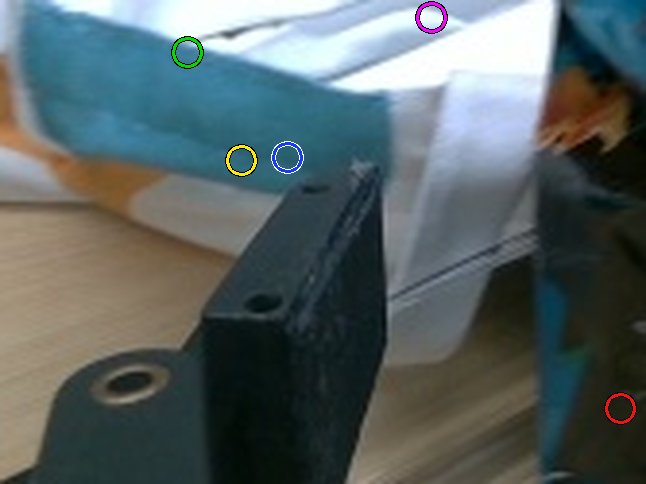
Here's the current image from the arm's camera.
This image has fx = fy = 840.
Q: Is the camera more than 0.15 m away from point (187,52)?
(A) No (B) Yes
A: B
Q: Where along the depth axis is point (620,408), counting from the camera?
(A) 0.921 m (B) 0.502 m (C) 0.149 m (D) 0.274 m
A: C
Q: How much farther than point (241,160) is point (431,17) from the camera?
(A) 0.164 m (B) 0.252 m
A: A
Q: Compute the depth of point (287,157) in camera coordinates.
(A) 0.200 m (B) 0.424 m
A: A
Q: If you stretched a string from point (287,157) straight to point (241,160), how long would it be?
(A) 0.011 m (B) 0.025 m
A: A
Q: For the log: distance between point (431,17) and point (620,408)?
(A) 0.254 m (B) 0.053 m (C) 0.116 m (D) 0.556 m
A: A
